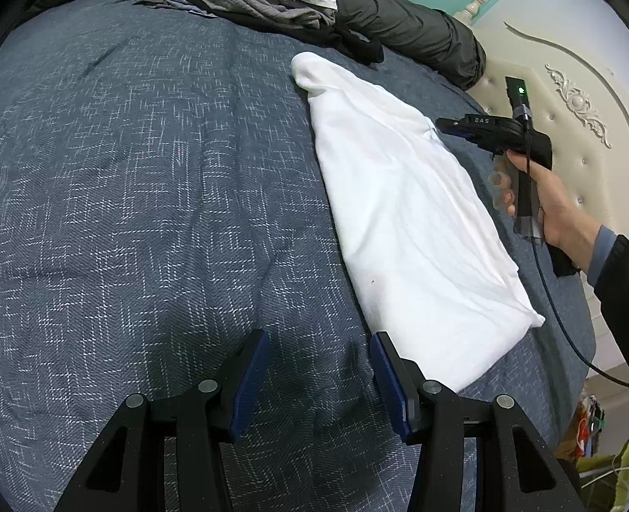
**please estimate depth for the white shirt at 407,215
Answer in a sentence.**
Looking through the camera, the white shirt at 407,215 is about 18.8cm away.

**Of pixel 410,298 and the blue bedspread at 150,199, which sits deeper in the scene? Answer in a sentence.**
Ranking pixel 410,298 and the blue bedspread at 150,199 by depth, the farther comes out as pixel 410,298.

**In this picture, how far from the camera is pixel 191,224? Answer in a sentence.**
The distance between the lens and pixel 191,224 is 12.2cm.

**Please tell me the depth of pixel 363,421 as seen from the camera. Answer in a sentence.**
Measured from the camera, pixel 363,421 is 11.9cm away.

**I want to know how far pixel 144,304 is from the camera. Answer in a sentence.**
Pixel 144,304 appears at a camera distance of 9.9cm.

**Pixel 270,411 — depth? Answer in a sentence.**
The range from the camera to pixel 270,411 is 10.5cm.

